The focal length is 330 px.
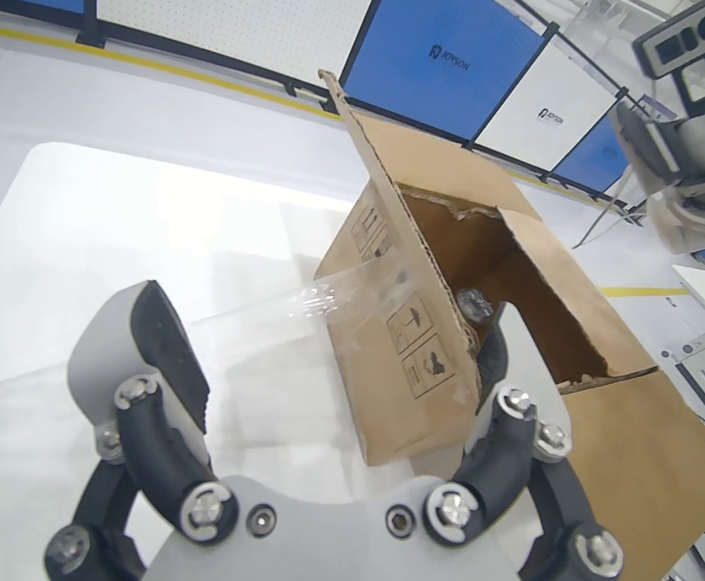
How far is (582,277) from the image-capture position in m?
0.41

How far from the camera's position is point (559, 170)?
3.53 meters

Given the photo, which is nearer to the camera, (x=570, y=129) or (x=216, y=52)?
(x=216, y=52)

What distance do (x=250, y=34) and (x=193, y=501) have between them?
239.8 cm

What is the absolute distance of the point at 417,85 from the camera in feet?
7.87

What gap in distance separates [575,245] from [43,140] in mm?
3567

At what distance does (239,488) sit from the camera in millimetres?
59

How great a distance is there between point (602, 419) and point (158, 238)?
452mm

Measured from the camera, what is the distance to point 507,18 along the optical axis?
85.34 inches

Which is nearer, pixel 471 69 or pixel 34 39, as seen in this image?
pixel 34 39

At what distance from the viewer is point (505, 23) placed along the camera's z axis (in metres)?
2.19

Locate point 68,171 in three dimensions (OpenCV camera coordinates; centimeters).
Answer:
(-33.7, -14.1, 35.7)

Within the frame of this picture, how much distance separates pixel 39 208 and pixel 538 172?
4068mm

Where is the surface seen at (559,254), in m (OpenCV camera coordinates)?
(0.255, -0.044, 0.418)

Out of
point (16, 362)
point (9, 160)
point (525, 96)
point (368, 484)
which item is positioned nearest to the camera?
point (16, 362)

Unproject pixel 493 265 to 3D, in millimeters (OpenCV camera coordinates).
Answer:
(198, -35, 477)

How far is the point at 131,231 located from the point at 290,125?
186.3 centimetres

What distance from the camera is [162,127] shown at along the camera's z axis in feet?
4.75

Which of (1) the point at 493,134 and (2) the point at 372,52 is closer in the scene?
(2) the point at 372,52

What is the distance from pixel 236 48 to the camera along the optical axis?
185.0 cm

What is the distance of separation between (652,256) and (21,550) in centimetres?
522.9

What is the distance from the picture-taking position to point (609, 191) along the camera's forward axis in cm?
401.1

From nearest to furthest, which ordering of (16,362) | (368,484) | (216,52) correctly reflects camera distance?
(16,362) → (368,484) → (216,52)
